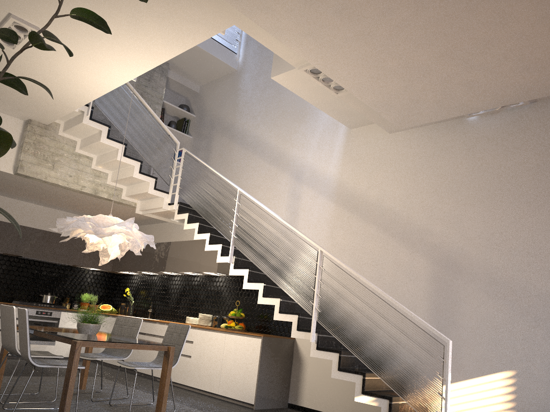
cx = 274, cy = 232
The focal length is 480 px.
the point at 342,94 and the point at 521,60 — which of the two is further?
the point at 342,94

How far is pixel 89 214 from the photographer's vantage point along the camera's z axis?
9.20m

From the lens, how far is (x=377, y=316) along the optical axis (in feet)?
14.7

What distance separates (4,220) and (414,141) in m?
7.08

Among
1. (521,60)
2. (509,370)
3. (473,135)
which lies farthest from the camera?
(473,135)

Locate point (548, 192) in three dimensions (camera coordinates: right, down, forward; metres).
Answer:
(2.64, -0.38, 4.58)

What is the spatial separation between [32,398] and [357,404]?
351 cm

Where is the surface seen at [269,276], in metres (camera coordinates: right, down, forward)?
(-0.06, 0.52, 5.58)

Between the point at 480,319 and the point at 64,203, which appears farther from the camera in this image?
the point at 64,203

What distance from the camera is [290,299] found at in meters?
5.53

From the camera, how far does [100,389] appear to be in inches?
233

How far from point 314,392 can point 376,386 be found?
151 centimetres

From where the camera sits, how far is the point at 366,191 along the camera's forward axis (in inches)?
239

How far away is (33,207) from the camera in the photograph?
346 inches

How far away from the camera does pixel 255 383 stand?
582cm

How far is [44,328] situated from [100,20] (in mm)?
3884

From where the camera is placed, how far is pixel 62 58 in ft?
16.7

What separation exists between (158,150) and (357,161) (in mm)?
3118

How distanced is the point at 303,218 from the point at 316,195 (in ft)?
1.22

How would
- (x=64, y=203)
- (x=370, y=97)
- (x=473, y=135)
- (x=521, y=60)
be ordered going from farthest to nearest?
(x=64, y=203) > (x=473, y=135) > (x=370, y=97) > (x=521, y=60)

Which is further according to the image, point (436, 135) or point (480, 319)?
point (436, 135)

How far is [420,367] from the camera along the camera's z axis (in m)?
4.09

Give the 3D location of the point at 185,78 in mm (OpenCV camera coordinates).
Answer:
(-1718, -2964, 9137)
